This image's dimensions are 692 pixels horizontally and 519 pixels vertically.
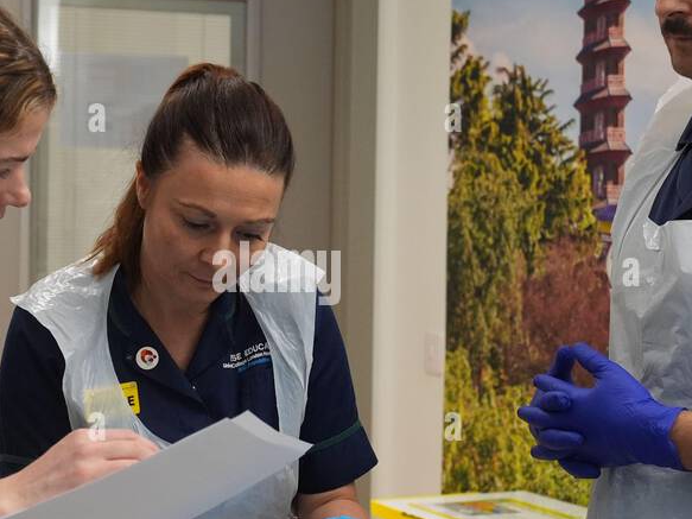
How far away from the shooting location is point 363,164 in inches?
137

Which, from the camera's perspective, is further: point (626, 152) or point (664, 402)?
point (626, 152)

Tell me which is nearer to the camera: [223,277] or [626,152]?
[223,277]

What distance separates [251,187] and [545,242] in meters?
1.30

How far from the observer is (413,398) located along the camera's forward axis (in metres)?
3.42

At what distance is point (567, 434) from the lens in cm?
152

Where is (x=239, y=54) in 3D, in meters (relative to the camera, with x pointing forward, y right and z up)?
(3.49, -0.26, 0.49)

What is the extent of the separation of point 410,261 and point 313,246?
0.78 feet

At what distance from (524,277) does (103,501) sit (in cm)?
201

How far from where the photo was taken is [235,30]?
3485mm

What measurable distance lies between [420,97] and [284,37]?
0.37 metres

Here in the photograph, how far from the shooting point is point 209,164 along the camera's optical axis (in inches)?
69.7

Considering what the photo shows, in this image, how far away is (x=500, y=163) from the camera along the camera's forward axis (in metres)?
3.13

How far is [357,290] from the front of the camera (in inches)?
137

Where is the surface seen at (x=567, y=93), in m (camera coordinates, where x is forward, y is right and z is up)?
(2.92, 0.44, 0.33)

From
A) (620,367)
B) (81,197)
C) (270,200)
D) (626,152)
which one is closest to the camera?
(620,367)

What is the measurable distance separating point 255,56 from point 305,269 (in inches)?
65.5

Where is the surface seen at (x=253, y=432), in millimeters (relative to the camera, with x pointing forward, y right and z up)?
(1090, -70, -131)

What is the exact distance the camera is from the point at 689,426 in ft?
4.78

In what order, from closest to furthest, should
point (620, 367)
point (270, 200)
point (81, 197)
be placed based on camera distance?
1. point (620, 367)
2. point (270, 200)
3. point (81, 197)

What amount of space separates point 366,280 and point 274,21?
0.66m

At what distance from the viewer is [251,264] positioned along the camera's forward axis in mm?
1843

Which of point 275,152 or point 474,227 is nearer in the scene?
point 275,152
